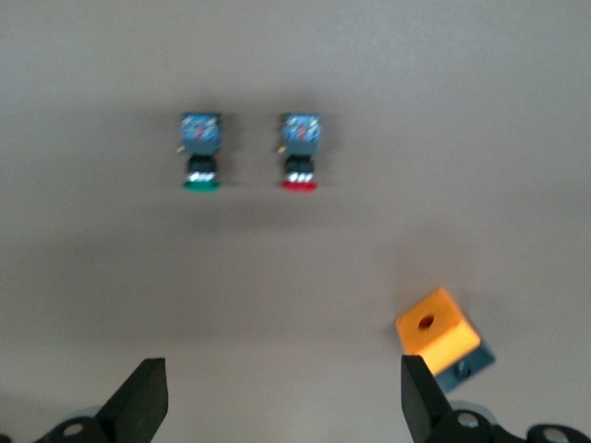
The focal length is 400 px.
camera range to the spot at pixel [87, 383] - 54 cm
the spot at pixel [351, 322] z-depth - 49 cm
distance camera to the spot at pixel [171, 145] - 43 cm
